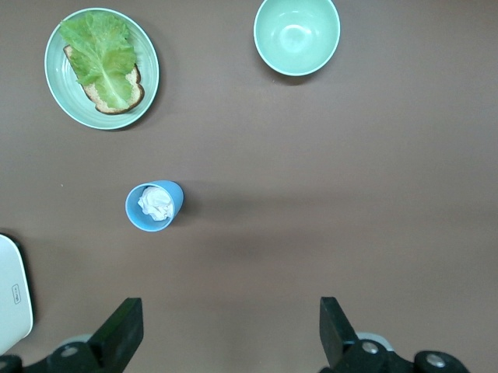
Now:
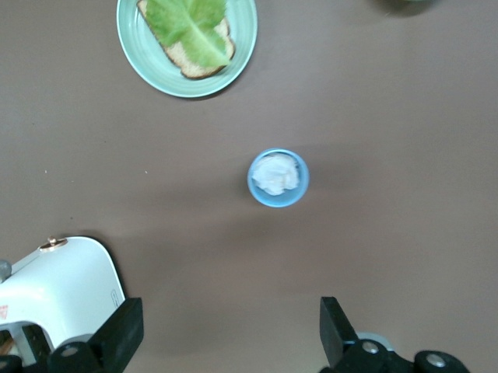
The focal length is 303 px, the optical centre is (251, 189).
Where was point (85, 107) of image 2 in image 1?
[15, 124]
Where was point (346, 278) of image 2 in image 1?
[229, 303]
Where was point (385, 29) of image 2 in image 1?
[272, 93]
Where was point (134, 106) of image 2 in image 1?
[57, 129]
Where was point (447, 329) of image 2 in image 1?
[319, 363]
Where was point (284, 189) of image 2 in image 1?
[166, 216]
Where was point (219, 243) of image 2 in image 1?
[118, 255]
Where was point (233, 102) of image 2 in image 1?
[139, 137]
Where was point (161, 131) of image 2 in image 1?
[77, 153]
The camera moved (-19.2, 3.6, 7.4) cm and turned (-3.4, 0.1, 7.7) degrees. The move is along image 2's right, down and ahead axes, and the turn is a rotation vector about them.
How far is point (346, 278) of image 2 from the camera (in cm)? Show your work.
Match in image 1: (229, 303)
Lens distortion: small
With the camera's turn undone = (229, 303) rotated by (3.4, -0.1, -7.7) degrees = (243, 285)
Disparity in x = 243 - 346 = -103 px
Pixels from centre = 243 - 251 = -8 px
Depth = (focal length × move right - pixels from centre × move ahead) / disparity = (303 × (-19.2) - (-8) × 7.4) / (-103) = (-5817.6 - (-59.2)) / (-103) = -5758.4 / (-103) = 55.9 cm
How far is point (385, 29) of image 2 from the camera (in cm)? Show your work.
Match in image 1: (272, 93)
Lens distortion: small
With the camera's turn undone = (272, 93) rotated by (3.4, -0.1, -7.7) degrees = (257, 71)
Disparity in x = 257 - 385 = -128 px
Pixels from centre = 257 - 251 = 6 px
Depth = (focal length × move right - pixels from centre × move ahead) / disparity = (303 × (-19.2) - 6 × 7.4) / (-128) = (-5817.6 - 44.4) / (-128) = -5862 / (-128) = 45.8 cm
